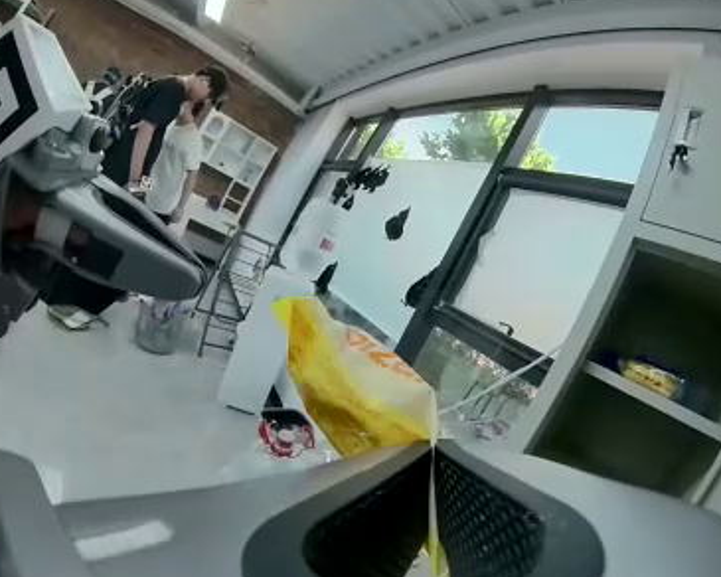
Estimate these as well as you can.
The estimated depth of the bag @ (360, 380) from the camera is 5in.
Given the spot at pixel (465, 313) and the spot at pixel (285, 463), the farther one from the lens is the spot at pixel (465, 313).
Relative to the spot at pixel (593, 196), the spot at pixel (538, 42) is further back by 6in.
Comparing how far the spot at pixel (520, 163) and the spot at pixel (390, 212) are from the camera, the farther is the spot at pixel (390, 212).
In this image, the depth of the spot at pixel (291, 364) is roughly 6in.
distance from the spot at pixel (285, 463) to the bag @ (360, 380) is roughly 37in
